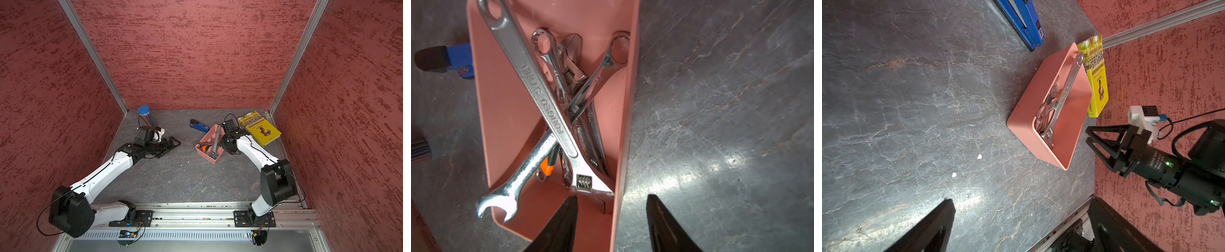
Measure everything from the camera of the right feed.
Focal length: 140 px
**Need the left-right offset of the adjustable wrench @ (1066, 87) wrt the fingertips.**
Right 9.5 centimetres

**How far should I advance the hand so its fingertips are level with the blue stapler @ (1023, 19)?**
29.6 centimetres

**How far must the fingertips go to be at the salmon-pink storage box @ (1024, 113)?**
18.7 centimetres

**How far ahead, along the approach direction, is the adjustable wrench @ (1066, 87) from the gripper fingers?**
24.3 centimetres

